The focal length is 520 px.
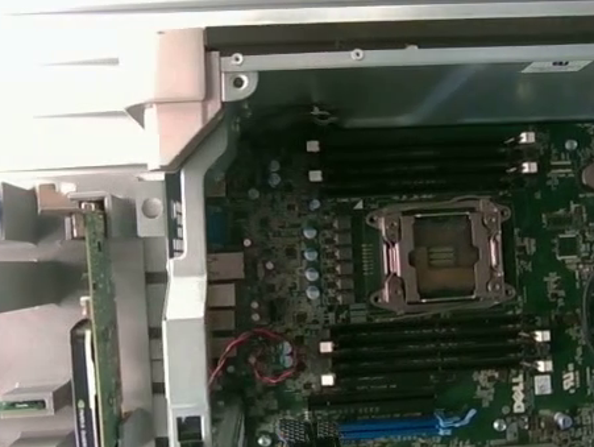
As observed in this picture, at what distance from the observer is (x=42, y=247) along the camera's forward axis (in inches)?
14.32

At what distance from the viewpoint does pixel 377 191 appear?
366 millimetres

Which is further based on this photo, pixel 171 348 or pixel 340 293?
pixel 340 293

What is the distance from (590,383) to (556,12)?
27.7 centimetres

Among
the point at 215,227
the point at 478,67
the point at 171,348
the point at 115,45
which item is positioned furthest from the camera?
the point at 115,45

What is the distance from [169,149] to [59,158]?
0.661ft

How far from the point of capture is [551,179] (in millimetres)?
375

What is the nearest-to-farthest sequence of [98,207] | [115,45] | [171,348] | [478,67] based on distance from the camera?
[171,348] < [478,67] < [98,207] < [115,45]

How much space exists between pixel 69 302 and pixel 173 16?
8.79 inches

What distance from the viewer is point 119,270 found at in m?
0.368

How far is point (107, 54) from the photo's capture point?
0.385m

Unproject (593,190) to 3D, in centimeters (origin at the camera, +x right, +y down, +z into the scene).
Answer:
(21.0, -2.3, 37.2)

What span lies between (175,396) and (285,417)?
16.7cm

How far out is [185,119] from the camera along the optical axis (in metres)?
0.216

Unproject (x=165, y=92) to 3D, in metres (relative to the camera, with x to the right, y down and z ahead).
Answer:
(-0.054, -0.053, 0.214)

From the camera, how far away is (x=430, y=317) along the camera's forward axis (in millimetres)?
362

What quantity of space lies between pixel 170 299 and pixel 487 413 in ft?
0.849

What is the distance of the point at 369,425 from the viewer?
13.82 inches

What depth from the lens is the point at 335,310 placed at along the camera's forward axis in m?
0.360

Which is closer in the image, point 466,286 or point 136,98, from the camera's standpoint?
point 136,98

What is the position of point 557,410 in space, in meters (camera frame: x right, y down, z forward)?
(0.185, 0.133, 0.363)

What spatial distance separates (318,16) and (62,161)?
0.218m

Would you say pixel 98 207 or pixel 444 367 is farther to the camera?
pixel 444 367
